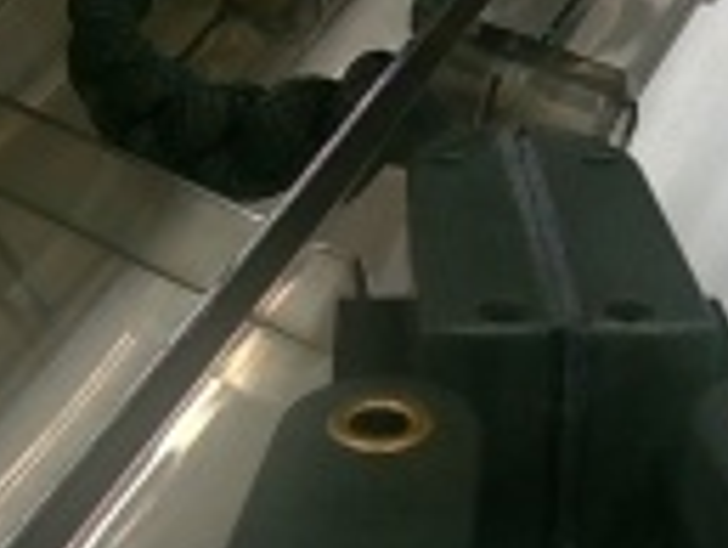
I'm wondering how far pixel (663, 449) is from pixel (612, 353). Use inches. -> 0.3 inches.
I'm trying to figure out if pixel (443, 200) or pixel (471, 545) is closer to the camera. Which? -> Pixel (471, 545).
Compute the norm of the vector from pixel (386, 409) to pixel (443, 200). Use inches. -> 0.9 inches.
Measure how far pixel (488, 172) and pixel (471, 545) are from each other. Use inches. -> 1.6 inches.
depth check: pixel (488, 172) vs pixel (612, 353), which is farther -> Pixel (488, 172).
